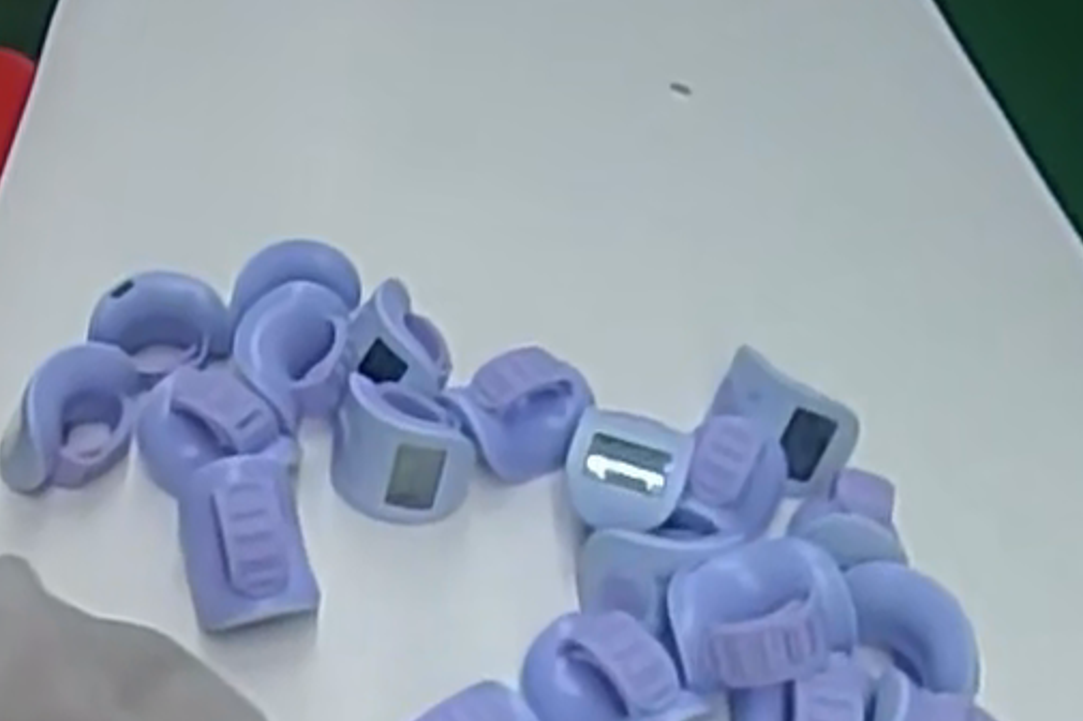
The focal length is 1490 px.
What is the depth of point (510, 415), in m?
0.398
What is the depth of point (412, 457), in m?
0.384
